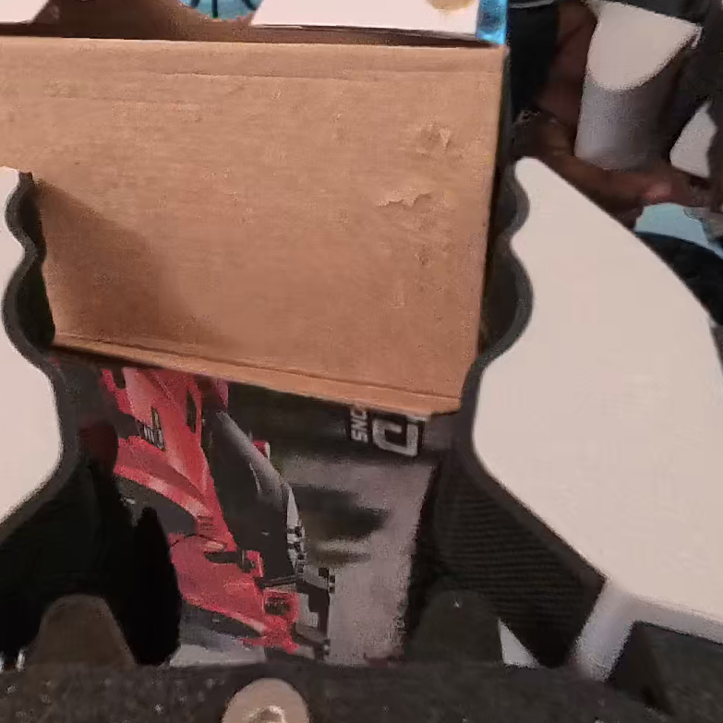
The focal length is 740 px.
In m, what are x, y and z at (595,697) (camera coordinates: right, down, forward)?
(0.015, 0.022, 0.059)

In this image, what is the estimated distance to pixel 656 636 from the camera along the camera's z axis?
68mm

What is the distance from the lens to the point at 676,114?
22.6 centimetres

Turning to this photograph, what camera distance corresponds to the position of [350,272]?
0.126 m

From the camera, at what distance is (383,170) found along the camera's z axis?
0.121 metres

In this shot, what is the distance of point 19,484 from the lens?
0.071 metres

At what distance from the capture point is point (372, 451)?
207mm

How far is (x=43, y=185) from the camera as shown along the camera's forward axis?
0.128 m

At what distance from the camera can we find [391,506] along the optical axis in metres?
0.221

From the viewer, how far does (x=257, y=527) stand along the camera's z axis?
235 mm
